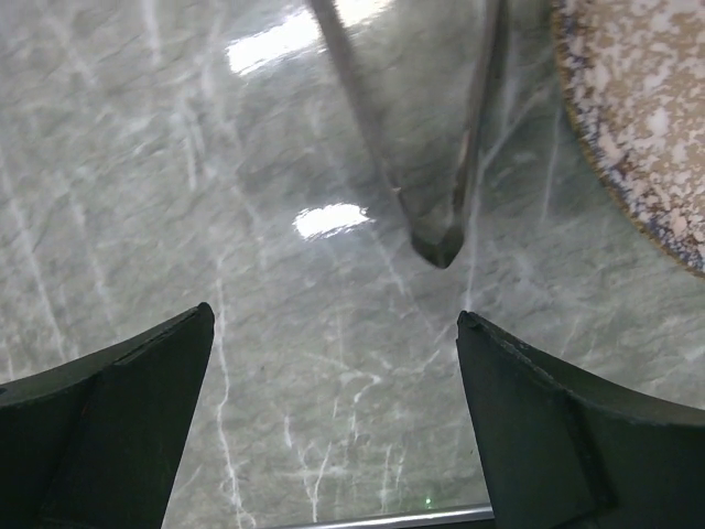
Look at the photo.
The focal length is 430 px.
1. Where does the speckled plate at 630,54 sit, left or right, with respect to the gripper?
right
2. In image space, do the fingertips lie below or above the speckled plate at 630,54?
below
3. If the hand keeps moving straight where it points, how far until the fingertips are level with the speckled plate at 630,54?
approx. 0.073 m
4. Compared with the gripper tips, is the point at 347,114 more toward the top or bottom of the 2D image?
top
